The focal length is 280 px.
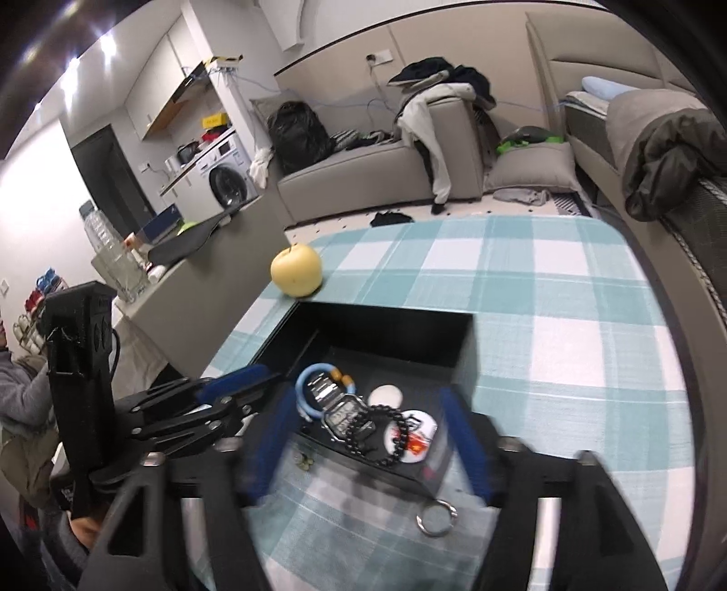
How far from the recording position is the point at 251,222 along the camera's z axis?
48.7 cm

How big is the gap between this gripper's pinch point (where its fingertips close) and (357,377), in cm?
14.5

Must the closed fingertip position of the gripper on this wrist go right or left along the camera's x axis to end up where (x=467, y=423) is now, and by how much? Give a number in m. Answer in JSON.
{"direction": "right", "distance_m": 0.031}

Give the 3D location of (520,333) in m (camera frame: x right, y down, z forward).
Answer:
(0.142, 0.017, 0.241)

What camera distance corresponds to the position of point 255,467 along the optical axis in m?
0.065

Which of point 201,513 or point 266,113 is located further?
point 266,113

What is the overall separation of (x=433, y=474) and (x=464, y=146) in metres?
1.275

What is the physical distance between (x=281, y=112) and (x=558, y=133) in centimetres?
161.2

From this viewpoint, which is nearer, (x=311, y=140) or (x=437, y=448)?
(x=437, y=448)

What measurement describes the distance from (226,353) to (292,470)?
23.3 centimetres

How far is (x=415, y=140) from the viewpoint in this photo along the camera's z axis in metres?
1.045

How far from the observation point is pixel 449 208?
1228mm

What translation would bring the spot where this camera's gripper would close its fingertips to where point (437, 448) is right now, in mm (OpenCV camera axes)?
(34, 34, 5)

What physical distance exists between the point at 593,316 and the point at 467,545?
0.236 m

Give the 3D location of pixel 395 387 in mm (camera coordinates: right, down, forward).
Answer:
(22, 65, 248)

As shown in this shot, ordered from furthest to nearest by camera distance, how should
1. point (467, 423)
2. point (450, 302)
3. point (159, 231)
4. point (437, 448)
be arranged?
point (159, 231) > point (450, 302) > point (437, 448) > point (467, 423)

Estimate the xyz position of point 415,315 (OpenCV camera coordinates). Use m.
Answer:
(0.032, 0.000, 0.209)

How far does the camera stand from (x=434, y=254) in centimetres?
38.0

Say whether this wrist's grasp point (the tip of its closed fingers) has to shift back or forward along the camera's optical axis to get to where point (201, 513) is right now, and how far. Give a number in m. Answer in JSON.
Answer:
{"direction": "back", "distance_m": 0.086}

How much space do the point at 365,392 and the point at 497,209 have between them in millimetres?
1162

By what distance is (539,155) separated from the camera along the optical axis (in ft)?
3.288

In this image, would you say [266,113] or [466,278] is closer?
[466,278]

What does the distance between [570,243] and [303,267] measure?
368 millimetres

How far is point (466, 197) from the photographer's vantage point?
1.204 m

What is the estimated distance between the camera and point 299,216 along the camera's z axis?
1652 millimetres

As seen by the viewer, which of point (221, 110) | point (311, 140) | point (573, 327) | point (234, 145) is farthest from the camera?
point (221, 110)

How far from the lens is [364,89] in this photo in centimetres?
132.9
